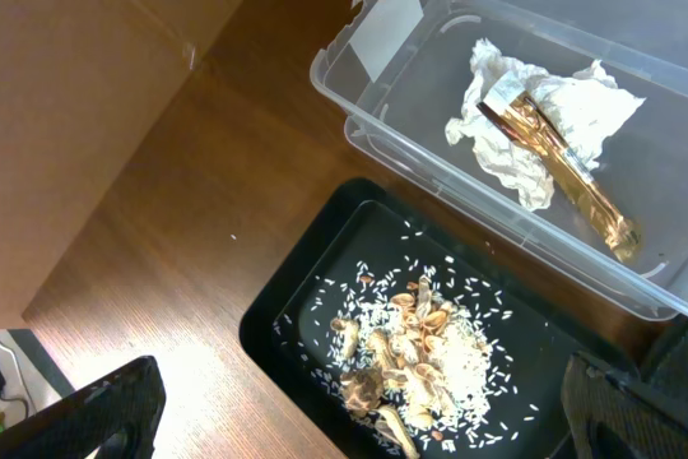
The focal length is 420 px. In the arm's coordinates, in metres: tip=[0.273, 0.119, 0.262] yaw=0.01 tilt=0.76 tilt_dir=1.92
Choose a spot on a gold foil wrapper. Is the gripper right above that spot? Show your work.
Gold foil wrapper: at (523, 121)
Spot straight below the gripper: (461, 347)
Offset right in the image ~ 0.059 m
Offset up in the image ~ 0.173 m
Image right, in the arm's axes = (cos(yaw), sin(yaw)) = (cos(0.01), sin(0.01)) = (1.000, 0.010)
Image up, in the arm's axes = (-sin(yaw), cos(yaw)) = (-0.010, 1.000)
Move = offset right * image right + offset up * image up = 0.059 * (1.000, 0.010) + 0.173 * (-0.010, 1.000) = (0.057, 0.174) m
Goal = tip + move = (0.273, 0.119) + (0.057, 0.174) = (0.330, 0.293) m
Length of the move = sqrt(0.057**2 + 0.174**2) = 0.183 m
Lined up (within 0.02 m)? 0.183 >= 0.02, so no
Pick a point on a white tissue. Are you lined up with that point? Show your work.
White tissue: at (587, 107)
Spot straight below the gripper: (461, 347)
Offset right in the image ~ 0.108 m
Offset up in the image ~ 0.184 m
Image right, in the arm's axes = (cos(yaw), sin(yaw)) = (cos(0.01), sin(0.01)) = (1.000, 0.010)
Image up, in the arm's axes = (-sin(yaw), cos(yaw)) = (-0.010, 1.000)
Move = offset right * image right + offset up * image up = 0.108 * (1.000, 0.010) + 0.184 * (-0.010, 1.000) = (0.106, 0.185) m
Goal = tip + move = (0.273, 0.119) + (0.106, 0.185) = (0.379, 0.304) m
Length of the move = sqrt(0.106**2 + 0.185**2) = 0.213 m
Lined up (within 0.02 m)? 0.213 >= 0.02, so no
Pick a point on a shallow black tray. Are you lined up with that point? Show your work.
Shallow black tray: at (358, 227)
Spot straight below the gripper: (461, 347)
Offset right in the image ~ -0.093 m
Offset up in the image ~ 0.110 m
Image right, in the arm's axes = (cos(yaw), sin(yaw)) = (cos(0.01), sin(0.01)) = (1.000, 0.010)
Image up, in the arm's axes = (-sin(yaw), cos(yaw)) = (-0.010, 1.000)
Move = offset right * image right + offset up * image up = -0.093 * (1.000, 0.010) + 0.110 * (-0.010, 1.000) = (-0.094, 0.109) m
Goal = tip + move = (0.273, 0.119) + (-0.094, 0.109) = (0.179, 0.228) m
Length of the move = sqrt((-0.094)**2 + 0.109**2) = 0.144 m
Lined up (within 0.02 m)? 0.144 >= 0.02, so no
